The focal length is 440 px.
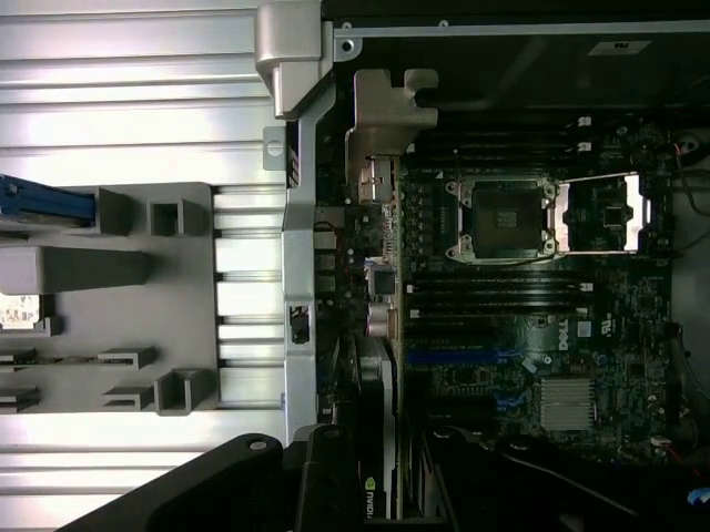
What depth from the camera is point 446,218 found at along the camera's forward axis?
14.64 inches

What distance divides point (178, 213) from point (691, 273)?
45.4 cm

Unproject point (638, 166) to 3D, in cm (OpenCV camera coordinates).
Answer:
(23.9, -8.8, 36.3)

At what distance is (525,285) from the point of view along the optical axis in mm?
371

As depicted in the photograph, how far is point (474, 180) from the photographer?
0.370m

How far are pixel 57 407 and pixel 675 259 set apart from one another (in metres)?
0.571

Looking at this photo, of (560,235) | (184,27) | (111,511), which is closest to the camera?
(111,511)

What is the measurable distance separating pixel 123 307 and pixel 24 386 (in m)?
0.120

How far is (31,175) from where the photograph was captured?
1.318ft

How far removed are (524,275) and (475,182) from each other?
0.294ft

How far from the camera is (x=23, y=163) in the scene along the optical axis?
402mm

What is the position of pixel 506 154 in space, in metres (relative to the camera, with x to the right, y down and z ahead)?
(0.129, -0.099, 0.368)

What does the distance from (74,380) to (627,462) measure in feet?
1.643

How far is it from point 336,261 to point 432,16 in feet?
0.647

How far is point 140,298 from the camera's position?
396mm

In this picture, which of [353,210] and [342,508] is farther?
[353,210]

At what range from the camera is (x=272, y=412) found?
15.71 inches

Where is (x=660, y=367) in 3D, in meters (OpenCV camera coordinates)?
(0.265, 0.083, 0.373)

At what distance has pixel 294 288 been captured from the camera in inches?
8.96

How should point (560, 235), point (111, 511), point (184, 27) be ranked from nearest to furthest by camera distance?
point (111, 511), point (560, 235), point (184, 27)

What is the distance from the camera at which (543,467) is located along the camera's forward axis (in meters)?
0.093

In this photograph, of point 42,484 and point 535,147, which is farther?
point 42,484

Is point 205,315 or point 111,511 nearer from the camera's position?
point 111,511
